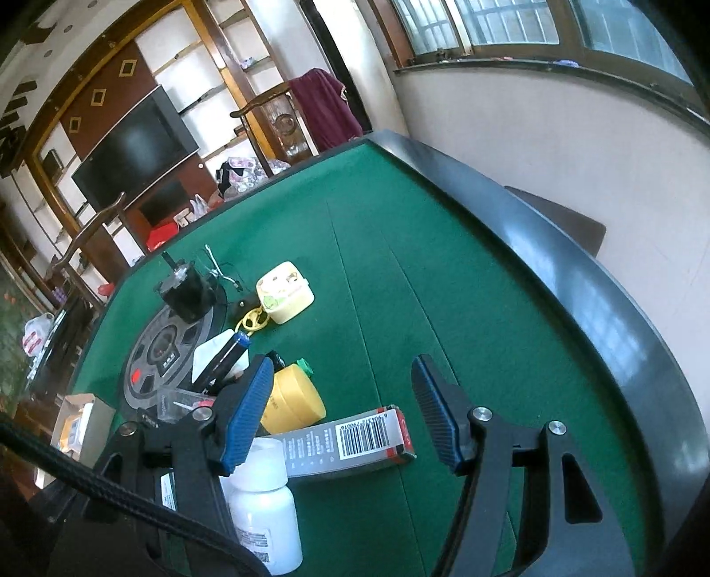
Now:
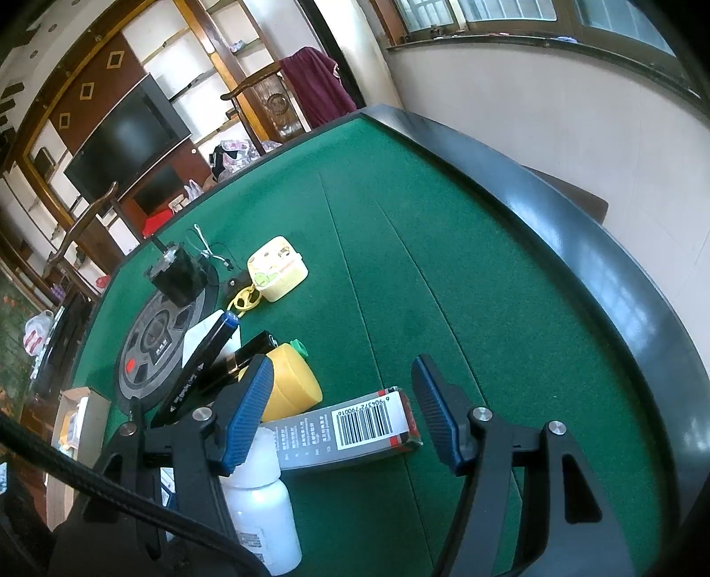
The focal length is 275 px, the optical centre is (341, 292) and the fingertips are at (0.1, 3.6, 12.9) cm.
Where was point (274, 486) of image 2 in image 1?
[280, 491]
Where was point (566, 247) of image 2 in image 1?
[558, 278]
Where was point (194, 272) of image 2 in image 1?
[203, 291]
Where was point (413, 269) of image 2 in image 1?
[412, 298]
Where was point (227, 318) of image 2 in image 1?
[240, 339]
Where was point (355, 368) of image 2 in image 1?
[356, 388]
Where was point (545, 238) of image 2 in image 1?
[538, 270]
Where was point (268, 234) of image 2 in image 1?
[275, 257]
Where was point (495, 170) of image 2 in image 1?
[494, 202]
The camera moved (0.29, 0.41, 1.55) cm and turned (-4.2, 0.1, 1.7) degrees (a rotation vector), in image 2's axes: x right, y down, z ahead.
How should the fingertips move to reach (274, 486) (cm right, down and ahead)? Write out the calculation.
In image 1: (280, 491)
Lens distortion: too large to triangulate
Depth ≈ 9.2 cm
Right of the camera ≈ -2.8 cm
Down from the camera ≈ 8.2 cm
From the fingertips = (right, down, depth) − fingertips = (-2.8, 8.2, 9.2) − (0.1, 3.6, 12.9) = (-2.9, 4.6, -3.7) cm
Is that point where the fingertips would close? no
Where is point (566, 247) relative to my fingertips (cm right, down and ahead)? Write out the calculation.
In image 1: (558, 278)
Lens distortion: too large to triangulate
Depth ≈ 13.5 cm
Right of the camera ≈ 15.1 cm
Down from the camera ≈ -3.0 cm
From the fingertips = (right, down, depth) − fingertips = (15.1, -3.0, 13.5) − (0.1, 3.6, 12.9) = (15.0, -6.6, 0.6) cm
Is that point where the fingertips would close? no
